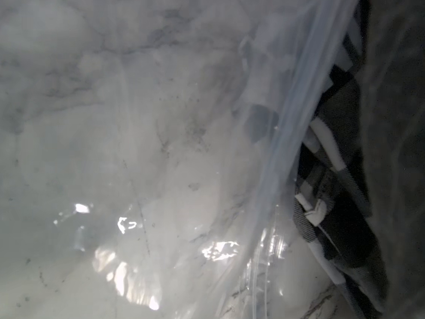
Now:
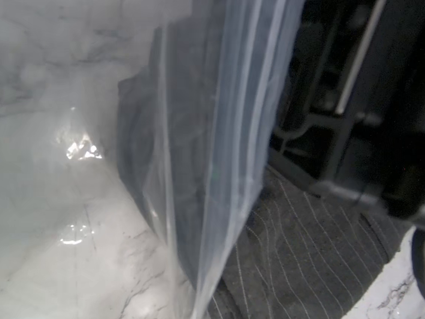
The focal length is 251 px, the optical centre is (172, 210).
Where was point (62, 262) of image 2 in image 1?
[116, 265]
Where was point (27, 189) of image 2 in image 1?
[82, 187]
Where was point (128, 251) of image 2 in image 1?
[183, 256]
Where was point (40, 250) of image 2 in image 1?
[94, 252]
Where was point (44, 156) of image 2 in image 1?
[100, 153]
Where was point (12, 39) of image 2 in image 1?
[70, 26]
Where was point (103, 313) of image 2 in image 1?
out of view
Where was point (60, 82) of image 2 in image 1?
[118, 71]
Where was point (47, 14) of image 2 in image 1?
out of view
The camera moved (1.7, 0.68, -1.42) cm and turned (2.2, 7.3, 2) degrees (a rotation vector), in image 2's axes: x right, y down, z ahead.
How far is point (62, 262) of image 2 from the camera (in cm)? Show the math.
Same point in image 1: (116, 265)
Lens distortion: small
Without the rotation = (116, 265) rotated by (-2.2, -7.3, -2) degrees = (83, 280)
Shift in x = 83 − 62 = 21 px
Pixels from centre = 83 − 172 = -89 px
Depth = (focal length × move right − pixels from centre × move ahead) / shift = (251 × 1.7 − (-89) × (-1.42)) / 21 = (426.7 − 126.38) / 21 = 300.32 / 21 = 14.3 cm
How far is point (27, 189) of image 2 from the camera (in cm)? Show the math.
Same point in image 1: (82, 187)
Lens distortion: small
Without the rotation = (82, 187) rotated by (-2.2, -7.3, -2) degrees = (44, 200)
Shift in x = 44 − 27 = 17 px
Pixels from centre = 44 − 172 = -128 px
Depth = (focal length × move right − pixels from centre × move ahead) / shift = (251 × 1.7 − (-128) × (-1.42)) / 17 = (426.7 − 181.76) / 17 = 244.94 / 17 = 14.4 cm
